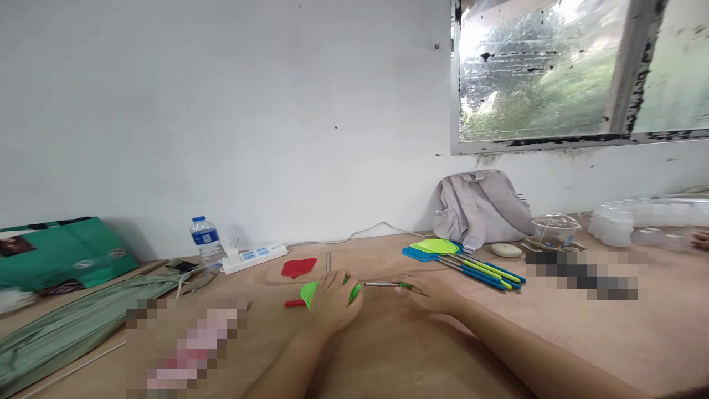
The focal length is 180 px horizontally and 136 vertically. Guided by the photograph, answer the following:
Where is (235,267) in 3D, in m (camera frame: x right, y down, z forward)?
(-0.407, 0.286, 0.578)

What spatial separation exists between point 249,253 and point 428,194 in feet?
2.53

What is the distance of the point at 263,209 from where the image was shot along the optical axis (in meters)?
0.71

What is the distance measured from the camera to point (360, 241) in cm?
73.4

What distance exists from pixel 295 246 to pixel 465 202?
2.328ft

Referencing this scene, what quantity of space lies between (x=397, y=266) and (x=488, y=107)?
361.90 inches

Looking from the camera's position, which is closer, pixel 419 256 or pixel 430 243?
pixel 419 256

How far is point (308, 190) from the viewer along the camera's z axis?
701 millimetres

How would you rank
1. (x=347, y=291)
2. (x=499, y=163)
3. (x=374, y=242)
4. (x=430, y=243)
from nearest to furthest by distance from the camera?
(x=347, y=291), (x=430, y=243), (x=374, y=242), (x=499, y=163)

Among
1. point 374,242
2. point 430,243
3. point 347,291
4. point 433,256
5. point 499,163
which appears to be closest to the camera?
point 347,291

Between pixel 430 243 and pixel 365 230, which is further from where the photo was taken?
pixel 365 230

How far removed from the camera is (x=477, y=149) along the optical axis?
826mm

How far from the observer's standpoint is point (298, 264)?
1.925 feet

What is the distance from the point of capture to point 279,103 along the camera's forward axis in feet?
2.02

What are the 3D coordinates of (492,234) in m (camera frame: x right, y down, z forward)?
(0.474, 0.155, 0.632)

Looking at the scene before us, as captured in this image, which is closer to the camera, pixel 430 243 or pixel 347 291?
pixel 347 291

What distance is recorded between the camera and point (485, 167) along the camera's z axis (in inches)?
31.54

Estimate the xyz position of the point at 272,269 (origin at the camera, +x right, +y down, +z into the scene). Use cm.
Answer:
(-28.1, 28.9, 56.8)

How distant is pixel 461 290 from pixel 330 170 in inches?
24.70

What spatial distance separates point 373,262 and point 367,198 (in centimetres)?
32.5

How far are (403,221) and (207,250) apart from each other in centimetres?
75.2

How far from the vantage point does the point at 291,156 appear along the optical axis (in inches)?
26.07

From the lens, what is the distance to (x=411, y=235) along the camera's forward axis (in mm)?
757
